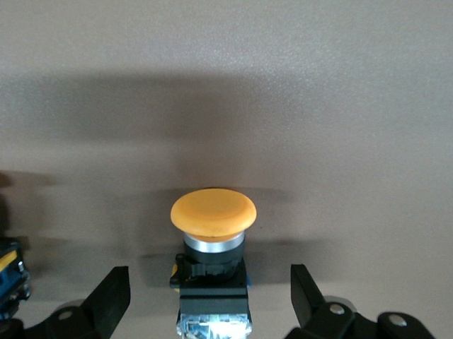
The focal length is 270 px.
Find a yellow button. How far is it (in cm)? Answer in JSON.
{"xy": [209, 213], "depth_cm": 12.5}
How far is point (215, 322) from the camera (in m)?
0.13
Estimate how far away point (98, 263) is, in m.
0.15
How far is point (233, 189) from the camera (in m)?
0.15
